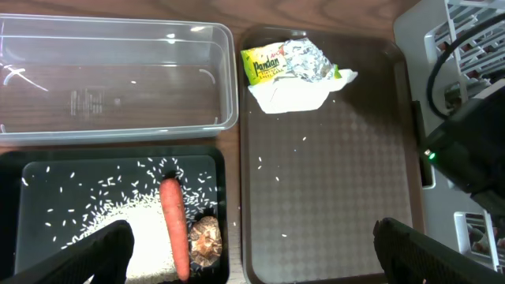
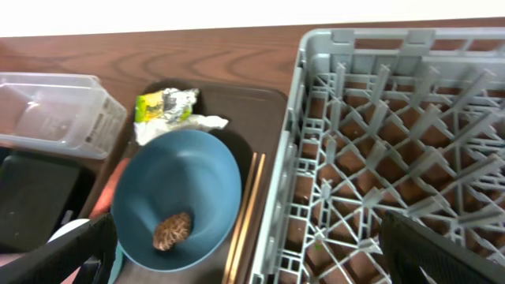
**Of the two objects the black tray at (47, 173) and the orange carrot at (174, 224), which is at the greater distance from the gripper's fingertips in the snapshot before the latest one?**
black tray

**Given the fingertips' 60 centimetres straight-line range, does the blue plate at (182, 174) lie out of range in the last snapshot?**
no

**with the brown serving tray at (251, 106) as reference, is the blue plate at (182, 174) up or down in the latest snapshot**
down

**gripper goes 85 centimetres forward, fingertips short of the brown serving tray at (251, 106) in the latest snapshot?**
no

